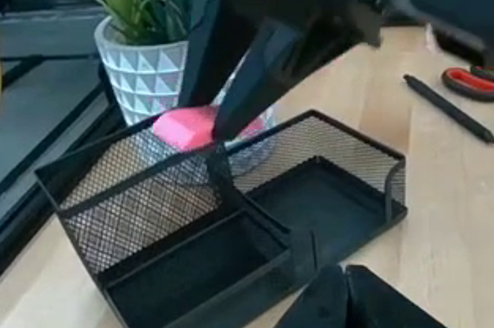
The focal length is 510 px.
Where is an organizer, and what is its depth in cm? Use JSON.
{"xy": [205, 229], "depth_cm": 33.0}
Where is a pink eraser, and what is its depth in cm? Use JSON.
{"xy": [185, 125], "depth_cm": 21.0}
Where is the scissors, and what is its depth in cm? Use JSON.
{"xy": [472, 82], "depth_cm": 51.0}
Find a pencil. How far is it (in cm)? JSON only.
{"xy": [415, 85], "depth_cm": 52.3}
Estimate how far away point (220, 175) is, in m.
0.332
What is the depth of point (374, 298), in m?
0.089
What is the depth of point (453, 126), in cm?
46.6
